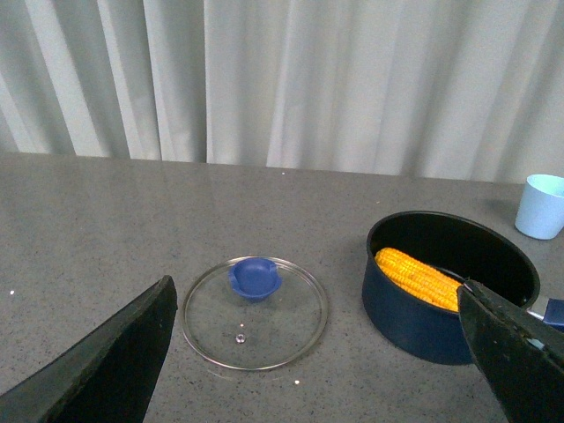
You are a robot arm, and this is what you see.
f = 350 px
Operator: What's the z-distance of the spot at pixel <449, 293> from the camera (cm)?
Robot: About 36.3cm
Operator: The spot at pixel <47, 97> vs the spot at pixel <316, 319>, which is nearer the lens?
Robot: The spot at pixel <316, 319>
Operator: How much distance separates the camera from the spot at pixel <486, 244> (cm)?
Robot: About 41.1cm
